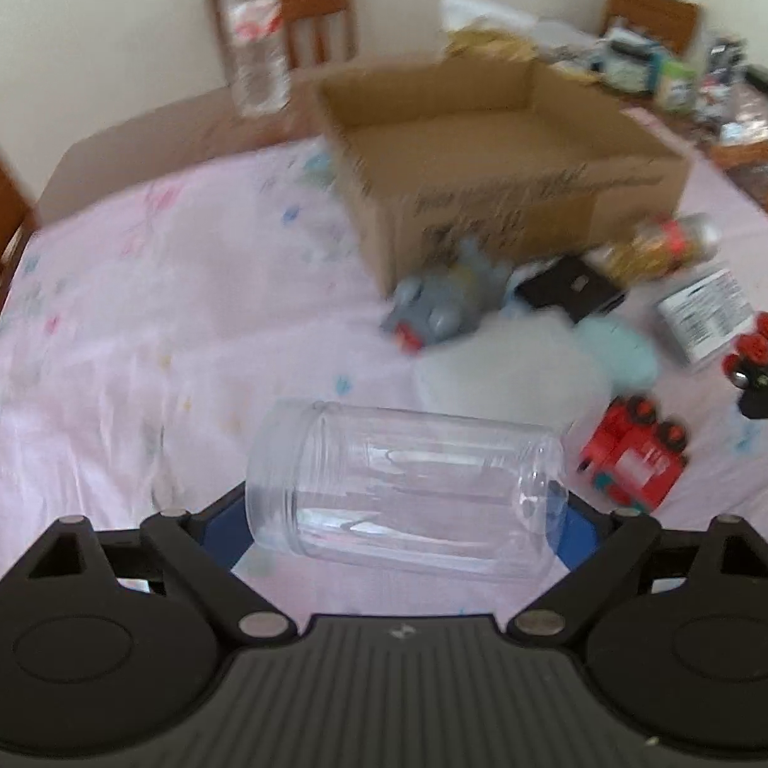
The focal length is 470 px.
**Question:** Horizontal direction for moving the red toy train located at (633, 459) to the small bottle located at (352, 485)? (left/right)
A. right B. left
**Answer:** B

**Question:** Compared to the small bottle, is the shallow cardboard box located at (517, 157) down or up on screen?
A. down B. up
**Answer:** B

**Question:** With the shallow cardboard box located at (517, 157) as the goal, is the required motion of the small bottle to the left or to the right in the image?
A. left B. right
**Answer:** B

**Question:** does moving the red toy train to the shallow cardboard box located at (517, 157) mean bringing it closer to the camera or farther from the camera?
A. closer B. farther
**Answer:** B

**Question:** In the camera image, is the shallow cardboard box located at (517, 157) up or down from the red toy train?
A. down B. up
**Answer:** B

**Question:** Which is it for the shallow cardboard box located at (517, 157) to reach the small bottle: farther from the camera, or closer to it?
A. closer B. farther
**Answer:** A

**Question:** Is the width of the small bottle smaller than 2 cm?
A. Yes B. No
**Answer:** B

